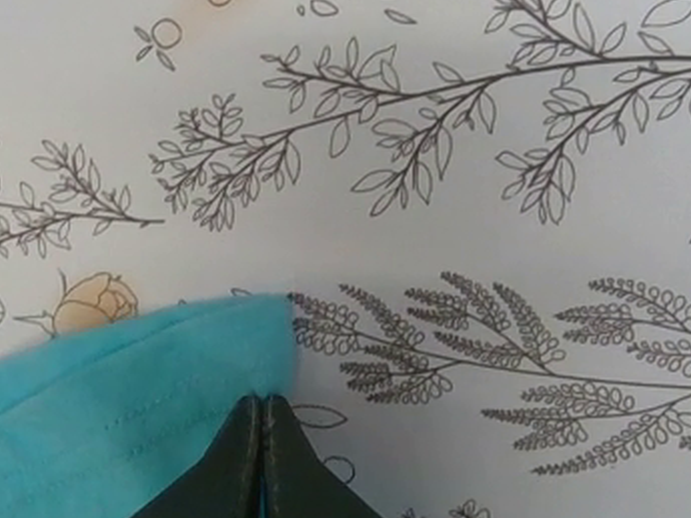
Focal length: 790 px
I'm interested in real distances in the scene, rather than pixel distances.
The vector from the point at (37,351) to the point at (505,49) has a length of 11 centimetres.
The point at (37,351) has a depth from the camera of 16 centimetres.
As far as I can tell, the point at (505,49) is 14 centimetres from the camera.
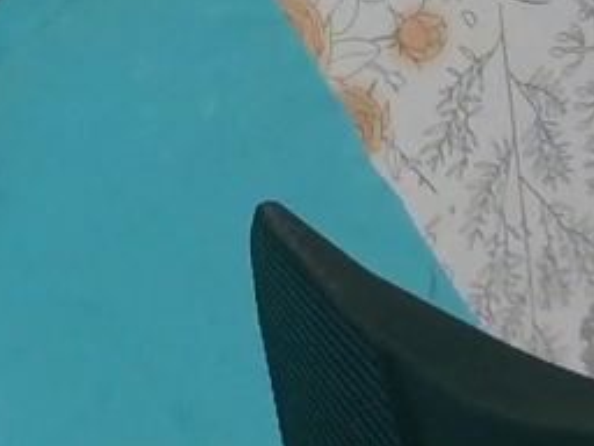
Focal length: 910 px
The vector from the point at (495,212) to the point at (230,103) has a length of 12 centimetres.
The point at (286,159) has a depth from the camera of 30 centimetres.
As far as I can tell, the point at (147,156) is 27 centimetres from the camera.
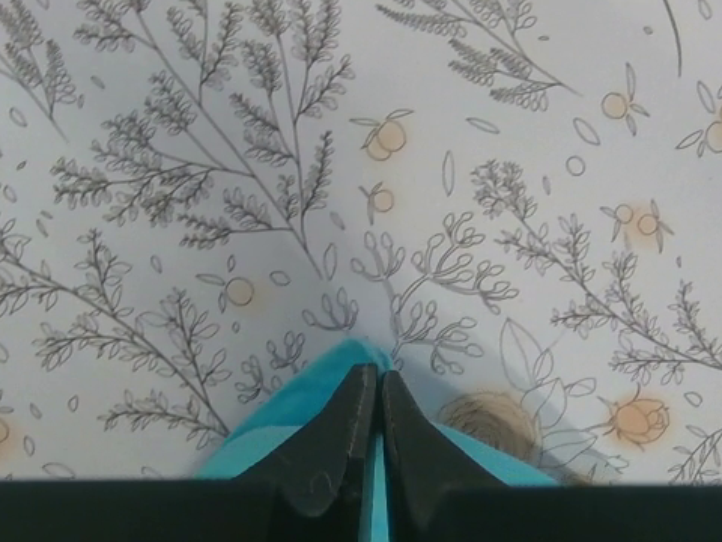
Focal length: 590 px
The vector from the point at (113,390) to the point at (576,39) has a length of 19 centimetres.
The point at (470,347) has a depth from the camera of 19 centimetres.
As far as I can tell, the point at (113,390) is 19 centimetres from the camera.
